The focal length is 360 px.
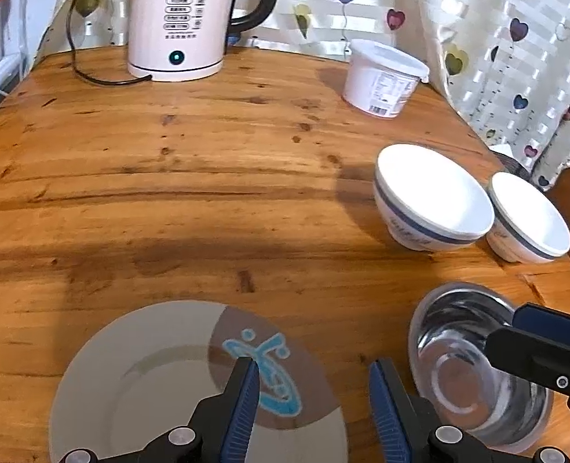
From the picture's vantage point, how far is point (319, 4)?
0.582 metres

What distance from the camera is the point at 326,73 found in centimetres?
56.5

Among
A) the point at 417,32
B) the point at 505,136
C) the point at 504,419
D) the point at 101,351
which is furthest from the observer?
the point at 505,136

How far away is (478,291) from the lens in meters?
0.236

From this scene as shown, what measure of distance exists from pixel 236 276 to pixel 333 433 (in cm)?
13.0

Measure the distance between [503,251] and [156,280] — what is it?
1.048 ft

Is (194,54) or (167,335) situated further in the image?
(194,54)

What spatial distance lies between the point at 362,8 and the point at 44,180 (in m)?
0.626

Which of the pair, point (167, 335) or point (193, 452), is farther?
point (167, 335)

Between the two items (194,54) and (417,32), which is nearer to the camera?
(194,54)

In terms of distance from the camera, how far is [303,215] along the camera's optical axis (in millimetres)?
306

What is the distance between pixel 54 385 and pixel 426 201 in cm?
32.7

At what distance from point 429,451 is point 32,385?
21.8 centimetres

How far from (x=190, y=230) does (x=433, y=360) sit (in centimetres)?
20.7

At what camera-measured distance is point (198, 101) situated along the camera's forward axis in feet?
1.342

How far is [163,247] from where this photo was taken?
25.3 cm

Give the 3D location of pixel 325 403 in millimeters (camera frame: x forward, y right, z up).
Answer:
(166, 20, -87)

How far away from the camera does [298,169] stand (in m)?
0.349

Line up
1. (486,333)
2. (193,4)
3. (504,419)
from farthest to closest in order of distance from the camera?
(193,4), (486,333), (504,419)

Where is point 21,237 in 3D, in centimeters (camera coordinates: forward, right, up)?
(23.1, -21.5, 0.3)

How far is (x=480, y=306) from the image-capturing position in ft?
0.777

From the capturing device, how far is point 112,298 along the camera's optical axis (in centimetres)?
21.6

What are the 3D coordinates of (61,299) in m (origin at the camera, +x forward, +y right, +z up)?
(0.207, -0.155, -0.041)
